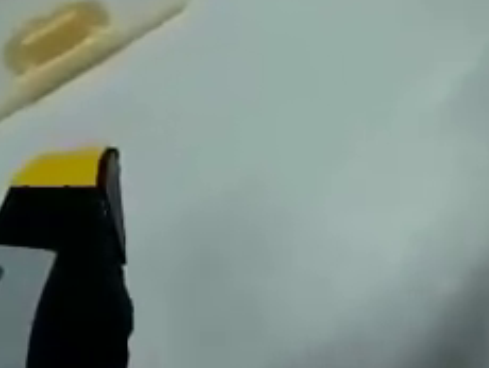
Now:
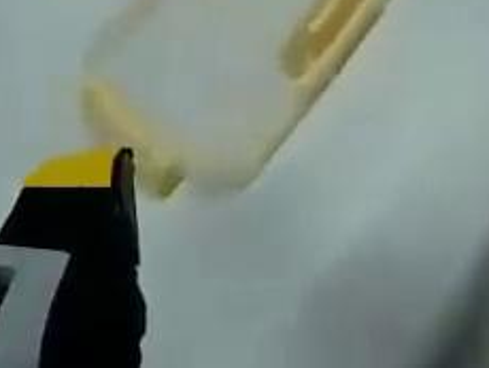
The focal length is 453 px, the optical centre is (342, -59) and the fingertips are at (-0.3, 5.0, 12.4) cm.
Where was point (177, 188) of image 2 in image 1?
out of view
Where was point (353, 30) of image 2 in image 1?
[77, 58]
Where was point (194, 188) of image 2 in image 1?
out of view
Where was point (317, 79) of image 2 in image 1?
[41, 82]
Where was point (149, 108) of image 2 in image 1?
out of view
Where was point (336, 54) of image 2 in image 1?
[57, 70]
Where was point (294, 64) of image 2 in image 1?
[14, 64]
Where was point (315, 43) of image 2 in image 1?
[33, 54]
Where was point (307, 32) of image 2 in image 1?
[21, 44]
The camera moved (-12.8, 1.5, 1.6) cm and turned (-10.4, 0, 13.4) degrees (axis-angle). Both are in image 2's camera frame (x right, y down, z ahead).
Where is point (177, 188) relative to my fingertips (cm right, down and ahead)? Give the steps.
Match in image 1: out of view, so can't triangulate
Depth ≈ 16.2 cm
Right of the camera ≈ -7.0 cm
Down from the camera ≈ 10.5 cm
Offset = (right, down, depth) - fingertips = (-7.0, 10.5, 16.2) - (-0.3, 5.0, 12.4) = (-6.7, 5.5, 3.8) cm
If I closed now, would that point be between the fingertips? no
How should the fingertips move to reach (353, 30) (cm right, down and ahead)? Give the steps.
Match in image 1: (77, 58)
Lens distortion: too large to triangulate
Depth ≈ 19.2 cm
Right of the camera = (x - centre x) × depth / focal length = (353 - 342) × 19.2 / 453 = 0.5 cm
Down from the camera = (y - centre y) × depth / focal length = (30 - (-59)) × 19.2 / 453 = 3.8 cm
Offset = (right, down, depth) - fingertips = (0.5, 3.8, 19.2) - (-0.3, 5.0, 12.4) = (0.8, -1.2, 6.8) cm
If I closed now, would that point be between the fingertips? no
